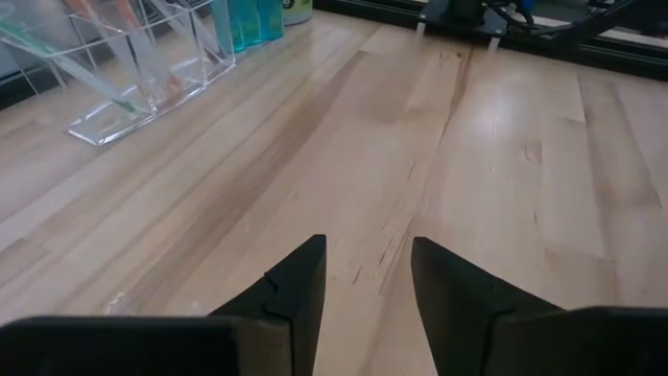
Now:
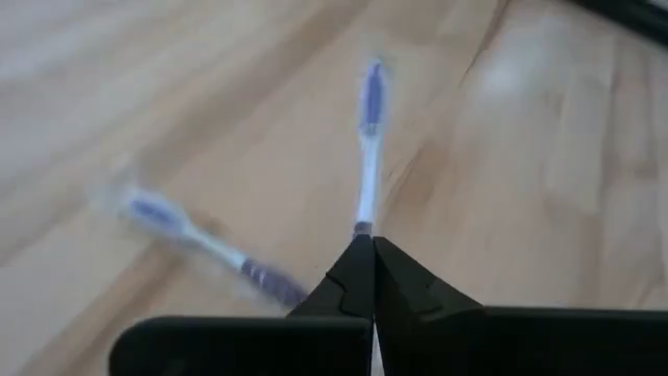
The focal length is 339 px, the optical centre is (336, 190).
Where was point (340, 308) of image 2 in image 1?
on the gripper
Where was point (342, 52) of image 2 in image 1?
[319, 148]
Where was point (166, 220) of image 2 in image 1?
hidden
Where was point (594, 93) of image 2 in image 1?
[570, 132]
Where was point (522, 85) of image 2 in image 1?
[497, 140]
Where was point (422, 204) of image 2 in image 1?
hidden
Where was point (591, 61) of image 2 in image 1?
[559, 101]
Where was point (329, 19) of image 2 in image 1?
[303, 119]
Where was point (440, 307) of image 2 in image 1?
on the gripper
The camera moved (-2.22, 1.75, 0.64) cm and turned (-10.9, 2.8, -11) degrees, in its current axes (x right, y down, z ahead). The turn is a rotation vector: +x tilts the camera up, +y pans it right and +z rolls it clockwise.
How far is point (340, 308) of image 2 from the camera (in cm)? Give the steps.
In image 1: it moves with the camera, so can't triangulate
Estimated depth ≈ 6.1 cm
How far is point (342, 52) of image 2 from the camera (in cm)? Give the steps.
In image 1: (319, 148)
Lens distortion: small
With the camera's turn undone = (319, 148) rotated by (10.9, -2.8, 11) degrees = (316, 76)
Disparity in x = 316 - 342 = -26 px
Pixels from centre = 316 - 336 = -20 px
Depth = (focal length * move right - pixels from centre * move ahead) / disparity = (339 * (-2.22) - (-20) * 0.64) / (-26) = (-752.58 - (-12.8)) / (-26) = -739.78 / (-26) = 28.5 cm
